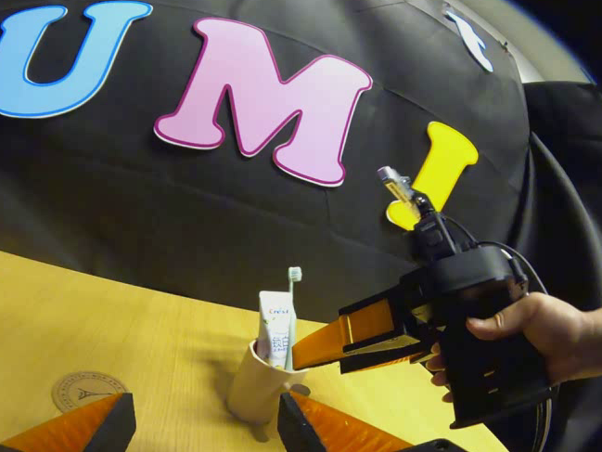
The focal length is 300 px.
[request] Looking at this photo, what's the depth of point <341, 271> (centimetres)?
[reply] Its depth is about 66.7 cm.
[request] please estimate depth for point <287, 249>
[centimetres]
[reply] Around 60.6 cm.
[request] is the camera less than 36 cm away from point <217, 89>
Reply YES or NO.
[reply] NO
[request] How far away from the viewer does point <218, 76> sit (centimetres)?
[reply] Roughly 45.1 cm from the viewpoint.
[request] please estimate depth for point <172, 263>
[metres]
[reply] Around 0.528 m.
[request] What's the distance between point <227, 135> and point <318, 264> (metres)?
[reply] Somewhere around 0.353 m.
